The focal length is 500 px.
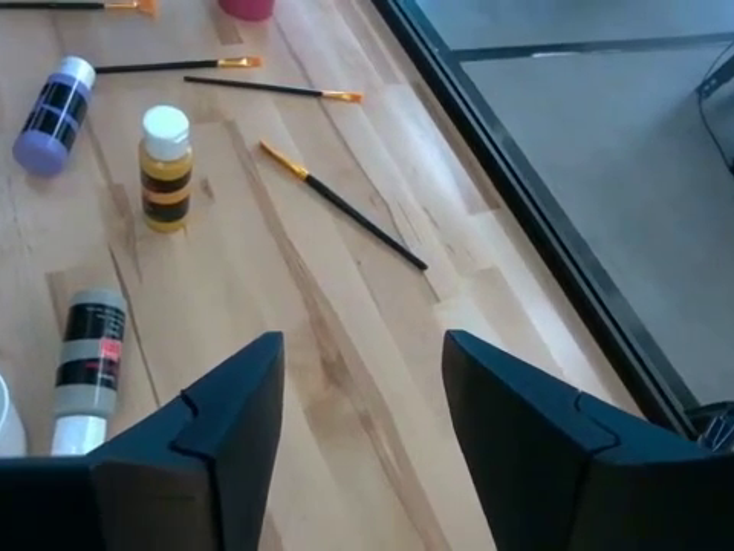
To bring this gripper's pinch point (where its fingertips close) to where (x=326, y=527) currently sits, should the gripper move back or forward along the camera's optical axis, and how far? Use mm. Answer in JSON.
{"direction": "forward", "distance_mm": 198}

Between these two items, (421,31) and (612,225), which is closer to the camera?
(421,31)

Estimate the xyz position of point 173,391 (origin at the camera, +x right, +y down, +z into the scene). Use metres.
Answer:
(-0.125, 0.074, 0.313)

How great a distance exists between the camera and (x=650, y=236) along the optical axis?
1932mm

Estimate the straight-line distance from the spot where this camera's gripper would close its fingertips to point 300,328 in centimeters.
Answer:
26.0

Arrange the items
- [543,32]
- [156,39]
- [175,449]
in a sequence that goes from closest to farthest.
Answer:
[175,449] < [156,39] < [543,32]

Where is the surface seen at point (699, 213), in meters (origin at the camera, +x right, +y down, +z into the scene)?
(1.333, -0.250, 2.097)

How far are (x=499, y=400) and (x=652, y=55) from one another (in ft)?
10.25

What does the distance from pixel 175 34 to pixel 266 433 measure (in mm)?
487

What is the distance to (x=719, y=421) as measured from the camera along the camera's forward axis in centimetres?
42.0

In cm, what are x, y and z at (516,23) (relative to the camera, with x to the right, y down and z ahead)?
(69.4, -117.9, 237.0)

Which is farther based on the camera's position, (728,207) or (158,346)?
(728,207)

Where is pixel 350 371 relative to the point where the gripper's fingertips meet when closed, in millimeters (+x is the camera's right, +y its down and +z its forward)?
(-14, 51, 252)

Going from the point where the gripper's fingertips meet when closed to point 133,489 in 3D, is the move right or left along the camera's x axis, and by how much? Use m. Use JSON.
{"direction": "left", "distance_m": 0.021}

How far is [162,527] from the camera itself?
4.4cm

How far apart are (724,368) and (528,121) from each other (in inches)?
43.44

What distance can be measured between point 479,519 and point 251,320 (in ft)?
0.68

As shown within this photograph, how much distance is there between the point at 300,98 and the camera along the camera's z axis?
477mm

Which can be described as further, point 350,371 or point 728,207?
point 728,207

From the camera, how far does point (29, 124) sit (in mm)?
331

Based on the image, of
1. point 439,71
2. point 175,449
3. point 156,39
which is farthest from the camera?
point 439,71

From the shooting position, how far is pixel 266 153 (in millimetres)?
431

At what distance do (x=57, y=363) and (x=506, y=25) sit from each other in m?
2.52

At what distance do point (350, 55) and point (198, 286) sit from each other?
0.32 meters

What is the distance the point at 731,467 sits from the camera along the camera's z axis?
0.04m

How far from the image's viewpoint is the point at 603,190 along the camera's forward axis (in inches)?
77.69

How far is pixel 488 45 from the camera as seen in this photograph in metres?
2.21
